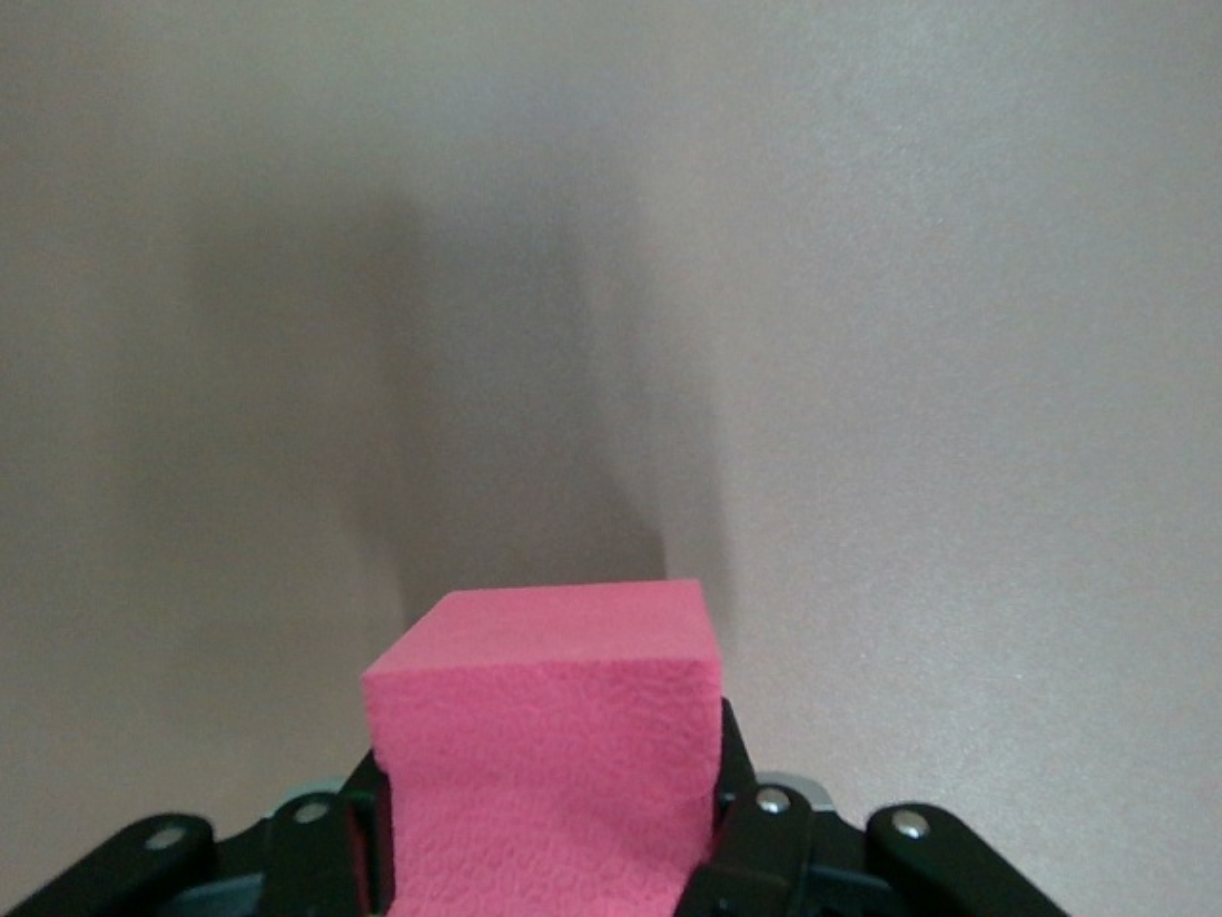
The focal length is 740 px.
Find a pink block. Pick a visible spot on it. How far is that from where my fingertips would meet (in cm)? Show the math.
Where the fingertips would meet: pixel (566, 730), depth ≈ 16.4 cm
Pink block: pixel (545, 721), depth ≈ 12.0 cm
Forward = object depth - fingertip depth = 12.0 - 16.4 = -4.4 cm
Right of the fingertips ≈ -0.1 cm
Down from the fingertips ≈ -1.7 cm
Total distance = √(forward² + right² + down²) = √((-4.4)² + (-0.1)² + (-1.7)²) = 4.7 cm
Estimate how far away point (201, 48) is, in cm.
22.9
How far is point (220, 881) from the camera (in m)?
0.104
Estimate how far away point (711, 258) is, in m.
0.208
